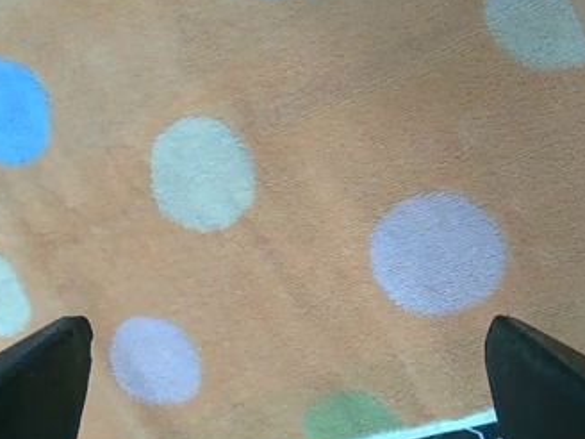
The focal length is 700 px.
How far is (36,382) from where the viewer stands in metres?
0.118

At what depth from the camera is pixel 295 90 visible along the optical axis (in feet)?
0.774

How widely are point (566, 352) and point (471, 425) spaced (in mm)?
153

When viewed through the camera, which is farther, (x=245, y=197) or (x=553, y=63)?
(x=245, y=197)

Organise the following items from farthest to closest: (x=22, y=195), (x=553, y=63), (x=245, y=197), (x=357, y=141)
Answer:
1. (x=22, y=195)
2. (x=245, y=197)
3. (x=357, y=141)
4. (x=553, y=63)

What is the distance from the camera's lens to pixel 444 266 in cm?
23.9

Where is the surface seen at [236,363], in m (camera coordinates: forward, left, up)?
(0.287, 0.023, -0.059)

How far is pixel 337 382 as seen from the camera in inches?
10.71

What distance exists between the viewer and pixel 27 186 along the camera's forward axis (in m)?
0.294

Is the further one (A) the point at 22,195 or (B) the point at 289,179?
(A) the point at 22,195

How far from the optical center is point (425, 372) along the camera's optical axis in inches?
10.08

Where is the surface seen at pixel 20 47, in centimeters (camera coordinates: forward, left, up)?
(27.0, 10.5, 6.6)

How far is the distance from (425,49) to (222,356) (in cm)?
14.8

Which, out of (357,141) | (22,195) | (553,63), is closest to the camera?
(553,63)

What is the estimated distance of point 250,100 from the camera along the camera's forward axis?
0.796 feet

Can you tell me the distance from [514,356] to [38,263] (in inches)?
9.27

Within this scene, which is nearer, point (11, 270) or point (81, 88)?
point (81, 88)

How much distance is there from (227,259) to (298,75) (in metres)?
0.078

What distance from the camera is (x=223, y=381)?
11.53 inches

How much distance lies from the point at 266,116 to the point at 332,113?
24mm

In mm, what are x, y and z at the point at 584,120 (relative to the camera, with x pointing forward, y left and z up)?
(208, -87, 29)

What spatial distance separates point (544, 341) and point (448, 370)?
13.4 centimetres

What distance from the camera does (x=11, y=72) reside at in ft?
0.903
